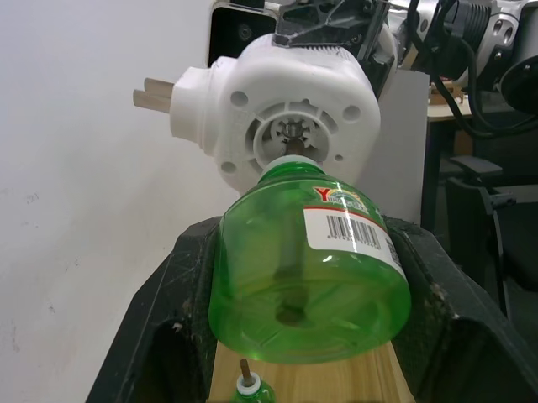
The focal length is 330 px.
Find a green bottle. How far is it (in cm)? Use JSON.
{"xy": [311, 289], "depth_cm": 6.3}
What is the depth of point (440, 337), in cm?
6.0
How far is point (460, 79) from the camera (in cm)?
25.1
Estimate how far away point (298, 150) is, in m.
0.118
